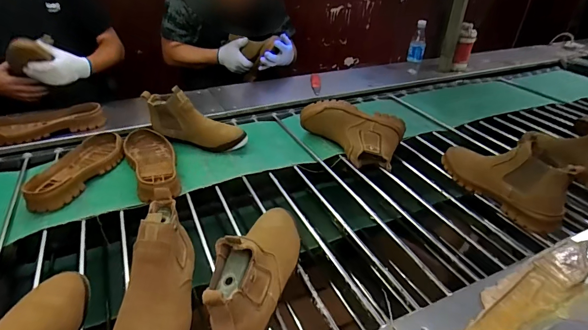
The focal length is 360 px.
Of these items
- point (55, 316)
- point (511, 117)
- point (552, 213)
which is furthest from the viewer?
point (511, 117)

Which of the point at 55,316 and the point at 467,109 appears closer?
the point at 55,316

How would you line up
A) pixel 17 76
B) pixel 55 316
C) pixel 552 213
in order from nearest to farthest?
1. pixel 55 316
2. pixel 552 213
3. pixel 17 76

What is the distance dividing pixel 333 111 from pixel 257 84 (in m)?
0.54

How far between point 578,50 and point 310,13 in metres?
1.62

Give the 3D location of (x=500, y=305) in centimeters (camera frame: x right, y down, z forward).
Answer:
(31.4, 21.4, 54.1)

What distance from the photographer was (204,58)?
143.7 cm

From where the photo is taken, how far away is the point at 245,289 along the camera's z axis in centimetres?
47.5

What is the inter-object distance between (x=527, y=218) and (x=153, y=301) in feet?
2.38

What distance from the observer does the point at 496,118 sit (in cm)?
119.9

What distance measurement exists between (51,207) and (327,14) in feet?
7.75

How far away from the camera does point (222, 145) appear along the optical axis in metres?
0.96

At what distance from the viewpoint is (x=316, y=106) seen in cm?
101.6

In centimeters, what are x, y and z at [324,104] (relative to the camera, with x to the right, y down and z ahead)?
(8.5, -17.1, 101.1)

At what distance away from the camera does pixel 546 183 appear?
2.308 feet

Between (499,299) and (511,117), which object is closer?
(499,299)

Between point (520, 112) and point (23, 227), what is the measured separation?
1.47 metres

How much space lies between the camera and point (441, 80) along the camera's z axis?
4.929ft

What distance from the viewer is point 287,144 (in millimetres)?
1015

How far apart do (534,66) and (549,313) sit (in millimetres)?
1541

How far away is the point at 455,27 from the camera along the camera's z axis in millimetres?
1428

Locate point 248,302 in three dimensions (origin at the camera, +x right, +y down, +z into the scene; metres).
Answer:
(-0.061, 0.187, 0.485)

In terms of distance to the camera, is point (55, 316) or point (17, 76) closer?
point (55, 316)
